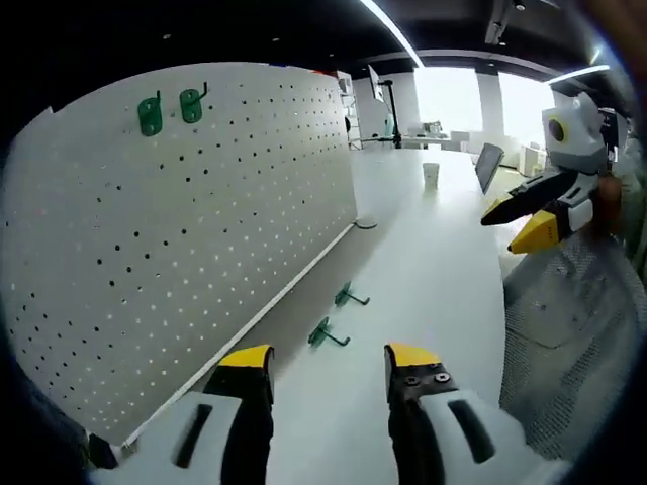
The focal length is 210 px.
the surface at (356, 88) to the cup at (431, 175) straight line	524.9 cm
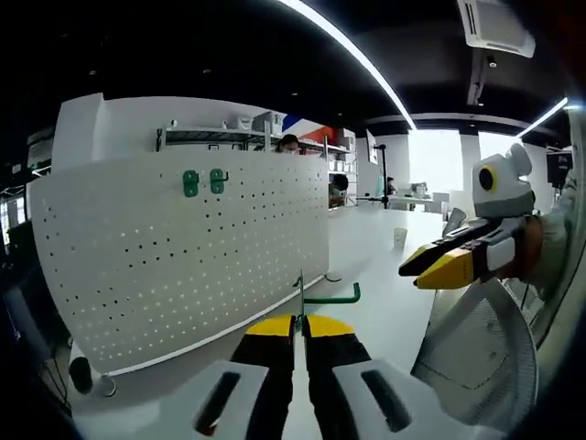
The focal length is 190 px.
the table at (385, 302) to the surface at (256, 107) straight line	368.0 cm
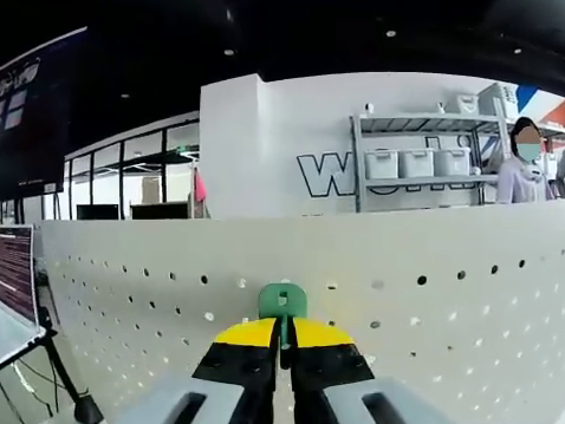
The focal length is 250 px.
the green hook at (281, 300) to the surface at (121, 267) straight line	13.4 cm
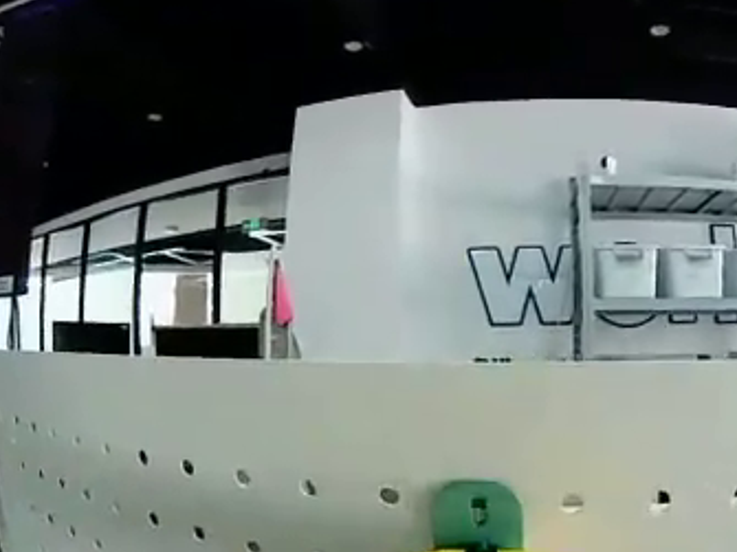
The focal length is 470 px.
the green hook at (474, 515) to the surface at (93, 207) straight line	557.0 cm
